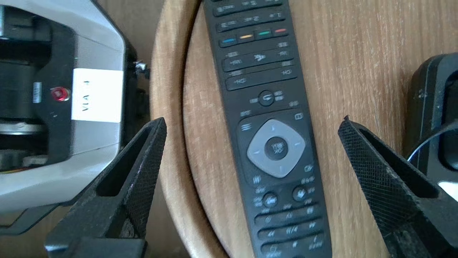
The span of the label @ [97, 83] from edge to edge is 3.9 in.
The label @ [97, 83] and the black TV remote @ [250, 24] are 16.5 in apart.
